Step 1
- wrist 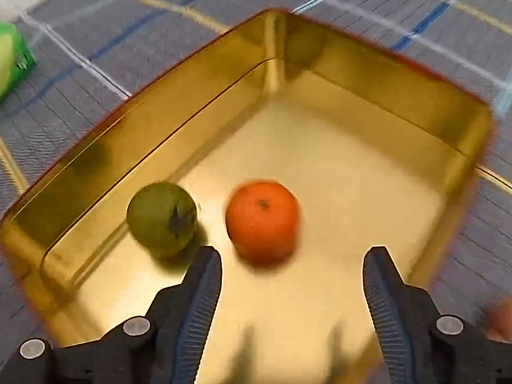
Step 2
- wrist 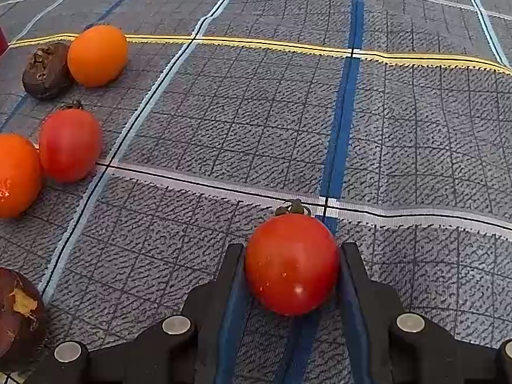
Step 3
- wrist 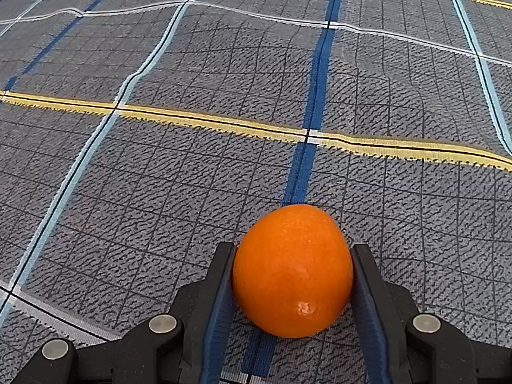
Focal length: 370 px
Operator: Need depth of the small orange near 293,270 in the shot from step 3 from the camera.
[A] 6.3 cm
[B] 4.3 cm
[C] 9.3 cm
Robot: C
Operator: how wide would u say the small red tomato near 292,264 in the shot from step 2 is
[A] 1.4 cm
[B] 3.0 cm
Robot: B
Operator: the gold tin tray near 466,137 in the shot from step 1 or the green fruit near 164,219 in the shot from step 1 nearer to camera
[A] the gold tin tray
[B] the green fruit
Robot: B
